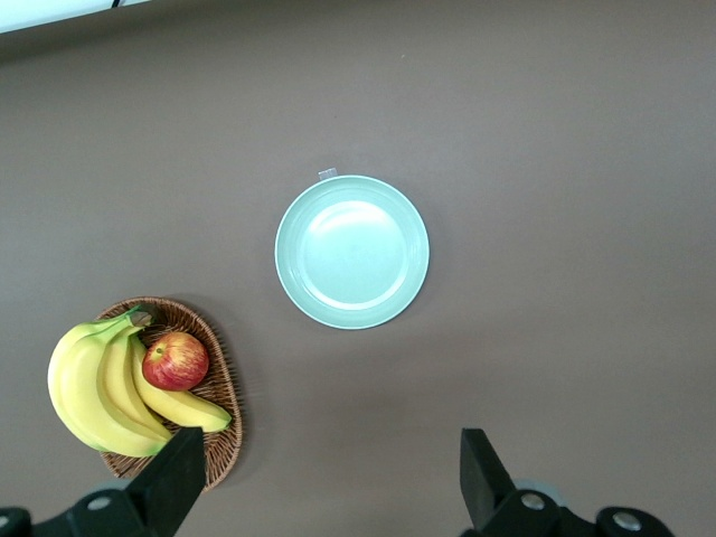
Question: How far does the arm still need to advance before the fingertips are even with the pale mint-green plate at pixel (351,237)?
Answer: 41.7 cm.

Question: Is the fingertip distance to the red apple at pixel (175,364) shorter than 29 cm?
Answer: Nope.

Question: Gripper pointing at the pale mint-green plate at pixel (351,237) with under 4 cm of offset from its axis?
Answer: Nope.

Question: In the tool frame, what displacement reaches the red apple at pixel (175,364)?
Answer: Left: 21.9 cm; down: 8.1 cm; forward: 36.0 cm.

